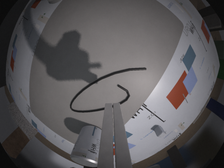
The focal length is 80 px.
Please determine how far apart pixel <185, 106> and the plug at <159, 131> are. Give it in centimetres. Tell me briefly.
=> Roughly 13.3 centimeters in a straight line.
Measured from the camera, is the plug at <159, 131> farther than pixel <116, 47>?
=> Yes
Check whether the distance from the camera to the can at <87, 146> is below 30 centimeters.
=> Yes
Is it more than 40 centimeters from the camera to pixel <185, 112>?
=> No
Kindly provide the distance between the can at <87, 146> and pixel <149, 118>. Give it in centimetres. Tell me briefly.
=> About 18.4 centimeters apart.
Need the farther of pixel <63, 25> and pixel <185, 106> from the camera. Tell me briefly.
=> The more distant is pixel <185, 106>.
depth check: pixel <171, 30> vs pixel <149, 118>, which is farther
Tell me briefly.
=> My answer is pixel <149, 118>.
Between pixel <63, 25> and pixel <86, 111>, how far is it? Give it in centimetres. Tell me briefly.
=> That's roughly 23.2 centimeters.
